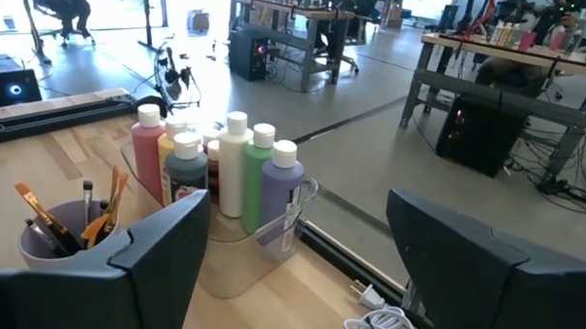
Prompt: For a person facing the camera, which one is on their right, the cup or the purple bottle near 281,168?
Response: the cup

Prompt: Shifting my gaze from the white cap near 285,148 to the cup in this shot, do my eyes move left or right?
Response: left

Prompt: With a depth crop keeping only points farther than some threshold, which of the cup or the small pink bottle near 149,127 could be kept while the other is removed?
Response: the small pink bottle

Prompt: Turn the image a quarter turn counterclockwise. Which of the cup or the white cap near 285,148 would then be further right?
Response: the cup

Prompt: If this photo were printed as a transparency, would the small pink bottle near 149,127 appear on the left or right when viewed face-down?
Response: right

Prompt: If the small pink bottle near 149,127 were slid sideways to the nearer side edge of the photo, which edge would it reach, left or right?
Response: left

